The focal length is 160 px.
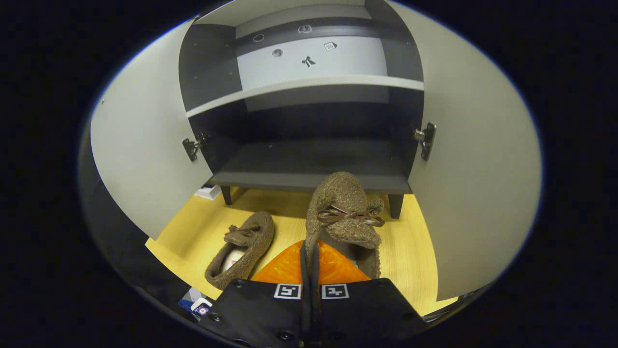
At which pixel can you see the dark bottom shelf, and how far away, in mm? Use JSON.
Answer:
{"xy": [313, 166], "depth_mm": 323}

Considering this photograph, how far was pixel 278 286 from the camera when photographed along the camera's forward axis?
0.204 feet

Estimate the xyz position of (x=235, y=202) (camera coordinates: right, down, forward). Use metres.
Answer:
(-0.226, 0.086, 0.426)

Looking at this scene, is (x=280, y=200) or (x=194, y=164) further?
(x=280, y=200)

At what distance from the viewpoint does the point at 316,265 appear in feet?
0.31

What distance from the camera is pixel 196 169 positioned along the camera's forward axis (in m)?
0.29

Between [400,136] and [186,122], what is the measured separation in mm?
489

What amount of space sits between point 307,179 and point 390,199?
0.19m

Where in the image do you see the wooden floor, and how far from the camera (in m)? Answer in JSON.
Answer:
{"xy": [192, 227], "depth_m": 0.344}

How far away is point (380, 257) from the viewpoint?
0.790 ft

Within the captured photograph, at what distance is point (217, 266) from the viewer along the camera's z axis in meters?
0.19

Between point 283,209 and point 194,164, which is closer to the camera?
point 194,164

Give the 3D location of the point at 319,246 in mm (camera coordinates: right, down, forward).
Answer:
(9, 68, 123)

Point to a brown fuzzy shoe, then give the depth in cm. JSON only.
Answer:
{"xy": [344, 212], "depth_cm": 14.0}

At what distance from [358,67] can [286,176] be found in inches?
16.14

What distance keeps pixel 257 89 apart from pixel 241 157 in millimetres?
273

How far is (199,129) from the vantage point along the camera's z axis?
0.28m

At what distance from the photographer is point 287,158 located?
372 mm

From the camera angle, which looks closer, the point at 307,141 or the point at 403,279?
the point at 403,279

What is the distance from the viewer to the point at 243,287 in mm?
57
